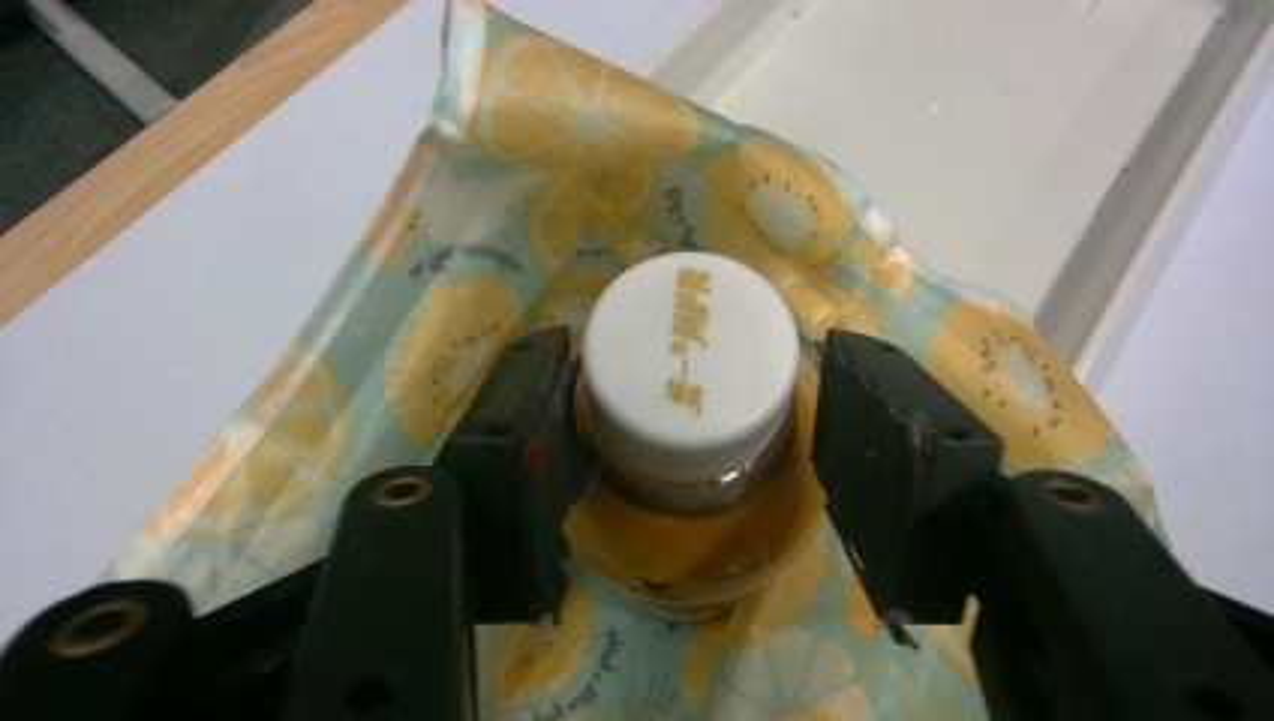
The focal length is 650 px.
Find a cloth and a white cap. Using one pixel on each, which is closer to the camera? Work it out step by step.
Cloth: at (572, 172), depth ≈ 15.5 cm
White cap: at (692, 352), depth ≈ 9.0 cm
Comparison: 9.0 < 15.5
Closer: white cap
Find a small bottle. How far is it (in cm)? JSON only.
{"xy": [695, 518], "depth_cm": 10.7}
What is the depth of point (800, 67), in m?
0.325
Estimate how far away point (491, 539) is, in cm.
7.8
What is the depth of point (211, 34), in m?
1.256
